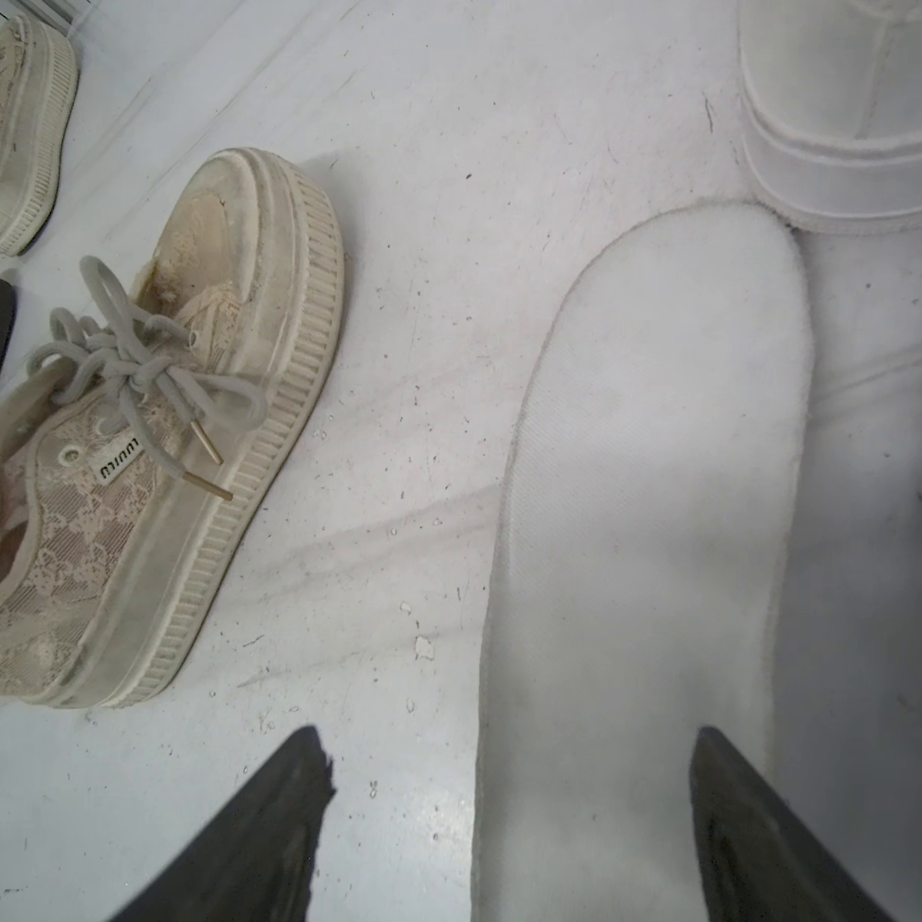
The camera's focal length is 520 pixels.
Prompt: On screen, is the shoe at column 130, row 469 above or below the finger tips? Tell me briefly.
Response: The shoe at column 130, row 469 appears above the finger tips in the 2D image.

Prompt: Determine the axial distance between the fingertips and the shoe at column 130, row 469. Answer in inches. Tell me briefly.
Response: The approach-axis offset between the TCP and the shoe at column 130, row 469 is 4.7 in.

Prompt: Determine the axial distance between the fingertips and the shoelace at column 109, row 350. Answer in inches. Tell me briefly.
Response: The approach-axis offset between the TCP and the shoelace at column 109, row 350 is 5.4 in.

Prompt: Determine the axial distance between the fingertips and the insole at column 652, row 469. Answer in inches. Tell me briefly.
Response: The approach-axis offset between the TCP and the insole at column 652, row 469 is 2.9 in.

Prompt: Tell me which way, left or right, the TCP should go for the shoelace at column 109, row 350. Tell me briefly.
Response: The shoelace at column 109, row 350 is positioned to the gripper's left.

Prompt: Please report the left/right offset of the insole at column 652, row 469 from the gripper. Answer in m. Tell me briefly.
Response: Taken left-right from the claw, the insole at column 652, row 469 is located 0.042 m right.

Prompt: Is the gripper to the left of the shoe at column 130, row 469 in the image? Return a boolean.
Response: false

